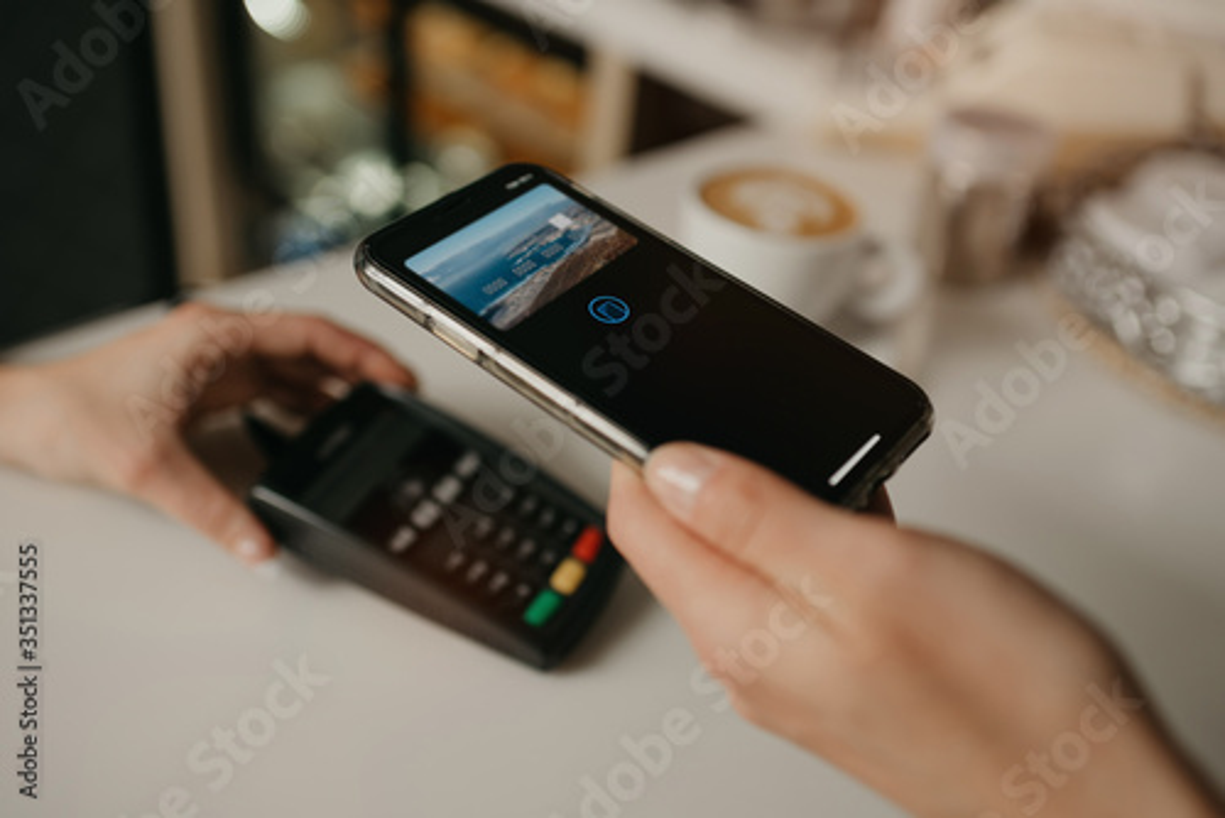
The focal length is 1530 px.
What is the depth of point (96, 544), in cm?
45.0
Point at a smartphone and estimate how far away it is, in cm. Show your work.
Location: (640, 336)
Opposite edges: (385, 228), (910, 449)
Span in pixels = sqrt((910 - 385)^2 + (449 - 228)^2) = 570 px
Real span: about 14.8 cm
Distance from the camera = focal length * real span / span in pixels = 1530 * 14.8 / 570 = 39.7 cm
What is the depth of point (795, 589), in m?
0.35
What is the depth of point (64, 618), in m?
0.43
